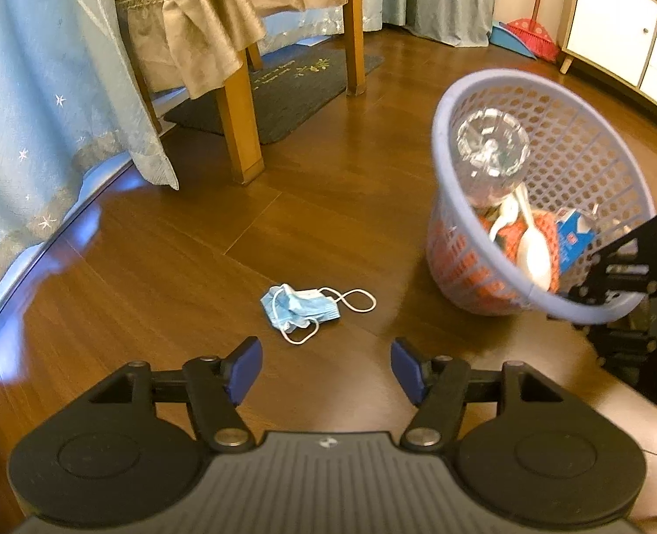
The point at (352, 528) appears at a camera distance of 37 millimetres.
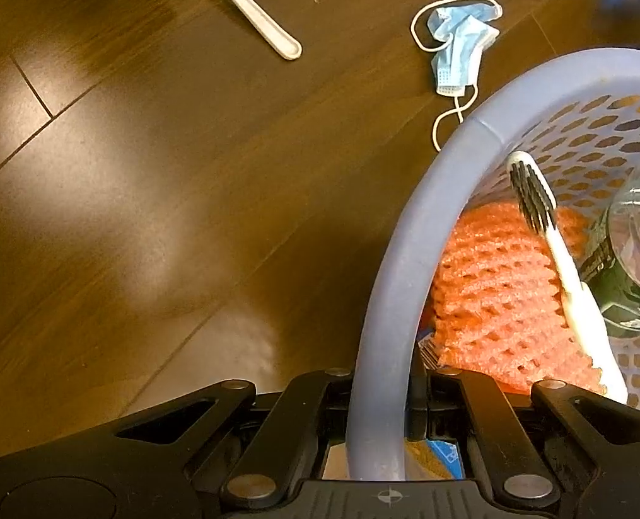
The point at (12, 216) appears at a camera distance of 214 millimetres.
